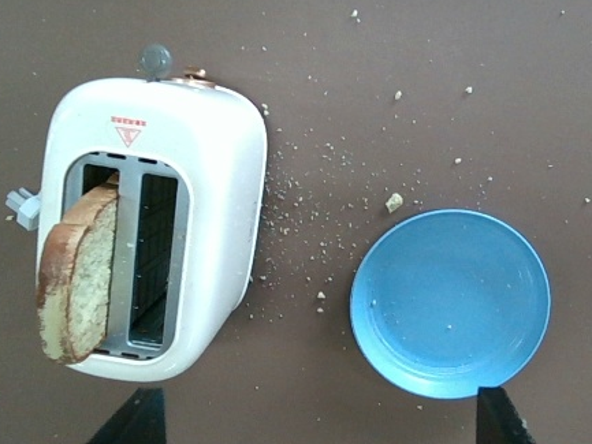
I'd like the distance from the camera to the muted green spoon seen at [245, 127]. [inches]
not in this picture
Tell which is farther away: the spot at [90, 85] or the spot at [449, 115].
the spot at [449, 115]
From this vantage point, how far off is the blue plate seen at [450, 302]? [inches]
around 20.9 in
